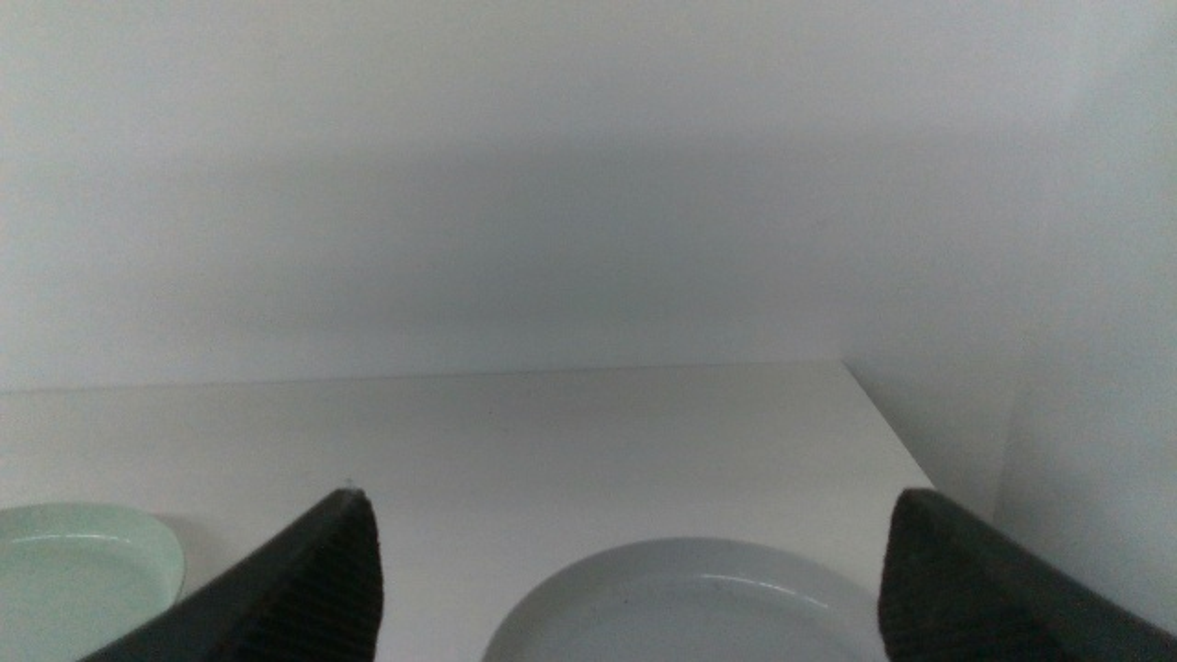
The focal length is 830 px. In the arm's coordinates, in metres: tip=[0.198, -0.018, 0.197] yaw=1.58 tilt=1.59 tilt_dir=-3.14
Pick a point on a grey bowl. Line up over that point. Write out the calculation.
Grey bowl: pixel (681, 598)
Where the gripper would land: below the image
Gap right in the image ~ 0.031 m
Gap up in the image ~ 0.234 m
Image right, in the arm's axes = (cos(yaw), sin(yaw)) = (cos(1.58), sin(1.58)) = (-0.009, 1.000)
Image up, in the arm's axes = (-sin(yaw), cos(yaw)) = (-1.000, -0.009)
Move = gap right * image right + gap up * image up = 0.031 * (-0.009, 1.000) + 0.234 * (-1.000, -0.009) = (-0.234, 0.029) m
New position = tip + move = (0.198, -0.018) + (-0.234, 0.029) = (-0.036, 0.011) m
Distance to move = sqrt((-0.234)**2 + 0.029**2) = 0.236 m
Lined up before the move (within 0.02 m)? 0.236 >= 0.02, so no
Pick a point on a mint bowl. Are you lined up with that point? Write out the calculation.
Mint bowl: pixel (83, 563)
Where the gripper would land: below the image
Gap right in the image ~ -0.278 m
Gap up in the image ~ 0.269 m
Image right, in the arm's axes = (cos(yaw), sin(yaw)) = (cos(1.58), sin(1.58)) = (-0.009, 1.000)
Image up, in the arm's axes = (-sin(yaw), cos(yaw)) = (-1.000, -0.009)
Move = gap right * image right + gap up * image up = -0.278 * (-0.009, 1.000) + 0.269 * (-1.000, -0.009) = (-0.266, -0.280) m
New position = tip + move = (0.198, -0.018) + (-0.266, -0.280) = (-0.068, -0.298) m
Distance to move = sqrt((-0.266)**2 + (-0.280)**2) = 0.386 m
Lined up (within 0.02 m)? 0.386 >= 0.02, so no
